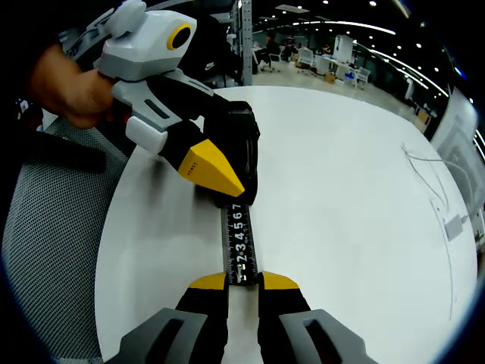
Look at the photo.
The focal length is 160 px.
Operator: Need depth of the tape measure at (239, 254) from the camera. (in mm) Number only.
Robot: 115
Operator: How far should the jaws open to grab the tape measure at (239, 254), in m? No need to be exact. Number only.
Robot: 0.02
